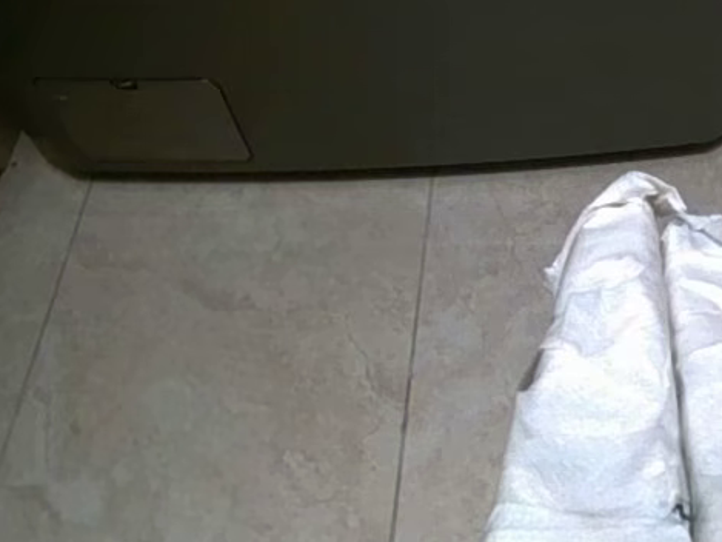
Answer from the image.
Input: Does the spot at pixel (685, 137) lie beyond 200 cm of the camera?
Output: No
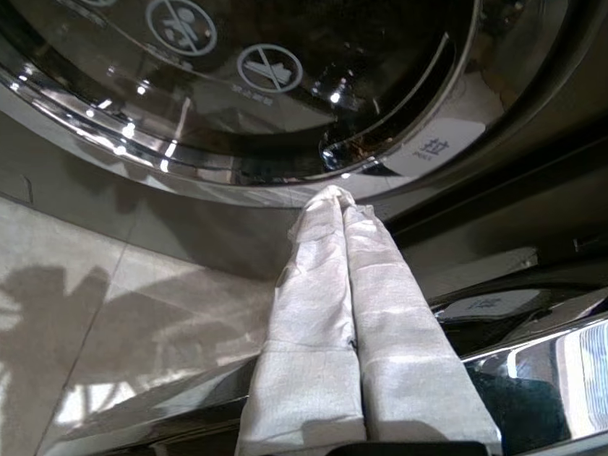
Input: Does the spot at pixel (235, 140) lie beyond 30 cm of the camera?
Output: Yes
